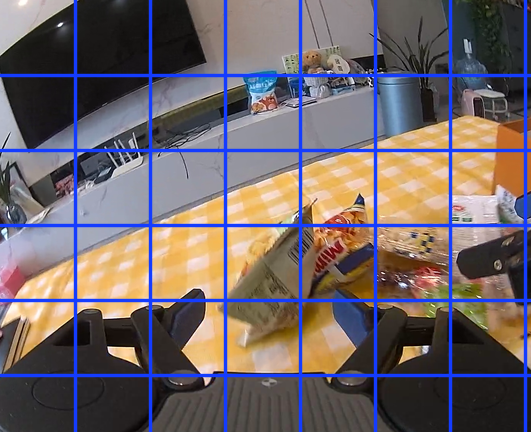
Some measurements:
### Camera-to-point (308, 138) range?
1.54 m

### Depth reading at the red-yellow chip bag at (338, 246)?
0.22 m

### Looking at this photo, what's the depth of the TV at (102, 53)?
1.21 m

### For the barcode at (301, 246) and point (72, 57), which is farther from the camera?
Point (72, 57)

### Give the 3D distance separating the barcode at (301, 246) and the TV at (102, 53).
1.66 m

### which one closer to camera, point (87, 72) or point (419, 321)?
Point (419, 321)

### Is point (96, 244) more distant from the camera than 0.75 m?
Yes

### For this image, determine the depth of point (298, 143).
1.54 m

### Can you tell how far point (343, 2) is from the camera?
1.40 m

